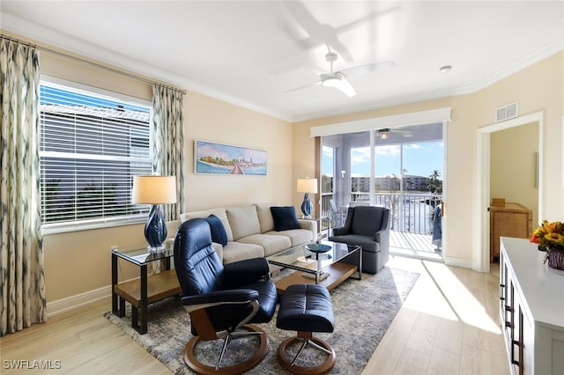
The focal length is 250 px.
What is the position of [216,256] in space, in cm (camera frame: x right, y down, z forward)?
(-59, 63, 229)

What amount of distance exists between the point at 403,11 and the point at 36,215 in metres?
3.76

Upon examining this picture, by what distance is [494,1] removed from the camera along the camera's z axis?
2000mm

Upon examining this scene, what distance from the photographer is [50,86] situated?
2.56m

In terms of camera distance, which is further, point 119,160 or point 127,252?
point 119,160

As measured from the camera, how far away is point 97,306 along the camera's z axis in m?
2.74

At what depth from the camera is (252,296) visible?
1628 millimetres

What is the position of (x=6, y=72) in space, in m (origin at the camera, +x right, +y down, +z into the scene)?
(-2.42, -1.01, 2.22)

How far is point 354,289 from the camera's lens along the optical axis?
3.11 metres

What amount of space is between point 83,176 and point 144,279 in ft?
4.84

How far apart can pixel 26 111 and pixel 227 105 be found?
2.55 m

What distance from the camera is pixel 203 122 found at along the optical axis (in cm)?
394

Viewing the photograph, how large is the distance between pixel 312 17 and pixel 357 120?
2.94 metres

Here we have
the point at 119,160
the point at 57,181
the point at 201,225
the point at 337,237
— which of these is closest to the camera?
the point at 201,225

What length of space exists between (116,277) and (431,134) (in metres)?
5.08

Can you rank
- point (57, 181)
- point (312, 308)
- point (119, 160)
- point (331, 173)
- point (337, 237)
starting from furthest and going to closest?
point (331, 173) > point (337, 237) > point (119, 160) > point (57, 181) > point (312, 308)

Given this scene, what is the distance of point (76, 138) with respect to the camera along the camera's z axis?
273 cm

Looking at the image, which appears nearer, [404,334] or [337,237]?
[404,334]

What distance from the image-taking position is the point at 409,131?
182 inches

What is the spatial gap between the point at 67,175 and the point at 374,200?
4.68 m

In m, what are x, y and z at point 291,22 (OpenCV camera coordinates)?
(0.08, -1.49, 2.28)

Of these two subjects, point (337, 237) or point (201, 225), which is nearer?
point (201, 225)

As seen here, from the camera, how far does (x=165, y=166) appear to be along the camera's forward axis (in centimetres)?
334
